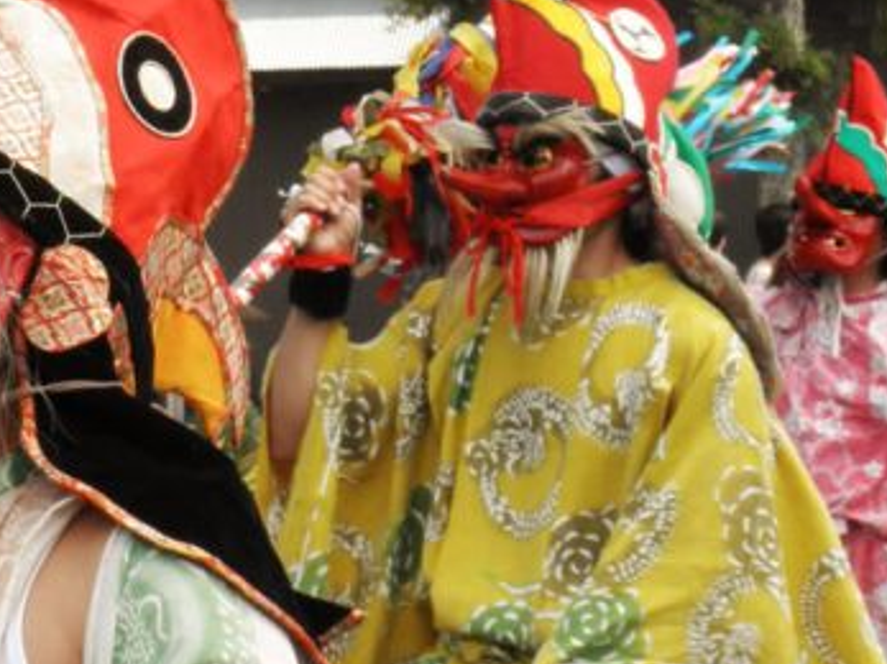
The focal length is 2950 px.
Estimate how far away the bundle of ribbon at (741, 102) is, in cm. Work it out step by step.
Endpoints: (754, 29), (754, 174)
Real span ~ 29.9 cm
Span in the image = 174 - 29 = 145 px
Distance from the camera = focal length * real span / span in the image = 2950 * 29.9 / 145 = 608.3 cm
